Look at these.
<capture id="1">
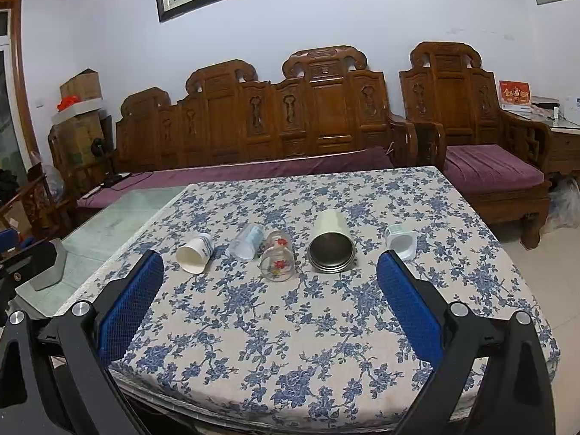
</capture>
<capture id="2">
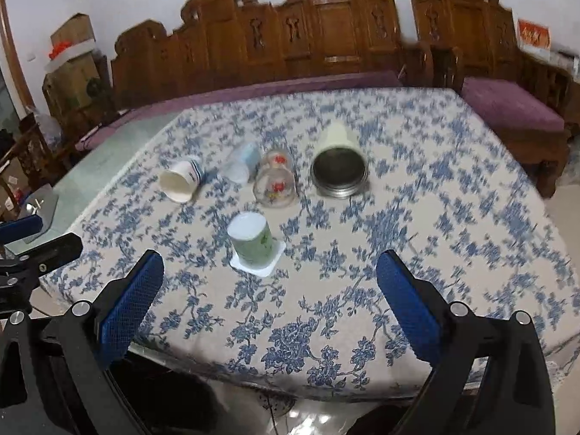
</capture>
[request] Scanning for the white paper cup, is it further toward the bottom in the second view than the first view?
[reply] No.
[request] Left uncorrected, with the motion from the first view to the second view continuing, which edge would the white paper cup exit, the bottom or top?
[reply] Top.
